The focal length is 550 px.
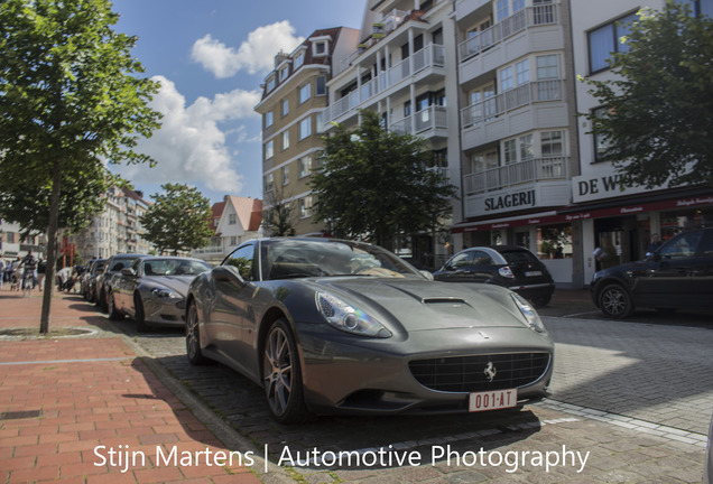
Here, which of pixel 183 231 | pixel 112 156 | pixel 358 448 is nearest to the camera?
pixel 358 448

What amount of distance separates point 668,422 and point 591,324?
266 inches

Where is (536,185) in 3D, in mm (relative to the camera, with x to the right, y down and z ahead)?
(7156, -2252, 21688)

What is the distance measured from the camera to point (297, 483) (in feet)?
8.98

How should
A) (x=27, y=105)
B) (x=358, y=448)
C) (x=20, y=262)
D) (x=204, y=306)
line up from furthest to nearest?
(x=20, y=262) → (x=27, y=105) → (x=204, y=306) → (x=358, y=448)

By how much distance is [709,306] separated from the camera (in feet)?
31.3

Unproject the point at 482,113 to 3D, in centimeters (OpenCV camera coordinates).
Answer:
(571, -581, 2469)

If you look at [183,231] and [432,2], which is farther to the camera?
[183,231]

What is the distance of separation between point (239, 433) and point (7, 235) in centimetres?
8292

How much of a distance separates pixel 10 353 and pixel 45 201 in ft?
46.2

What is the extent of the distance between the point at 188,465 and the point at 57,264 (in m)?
44.5

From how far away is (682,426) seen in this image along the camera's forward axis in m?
3.74

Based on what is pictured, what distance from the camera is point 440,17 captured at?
90.9 feet

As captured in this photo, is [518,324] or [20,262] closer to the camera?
[518,324]

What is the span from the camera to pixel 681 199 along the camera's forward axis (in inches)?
637

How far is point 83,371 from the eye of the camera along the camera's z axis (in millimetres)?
5727

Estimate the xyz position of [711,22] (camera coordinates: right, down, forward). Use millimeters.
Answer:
(7209, -4453, 11078)

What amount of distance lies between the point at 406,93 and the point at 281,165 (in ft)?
59.4

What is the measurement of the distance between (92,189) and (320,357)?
16.1 metres

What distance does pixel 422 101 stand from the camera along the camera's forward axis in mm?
28891

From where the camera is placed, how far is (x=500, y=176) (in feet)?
77.3

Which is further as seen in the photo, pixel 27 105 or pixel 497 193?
pixel 497 193

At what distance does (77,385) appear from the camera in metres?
5.02
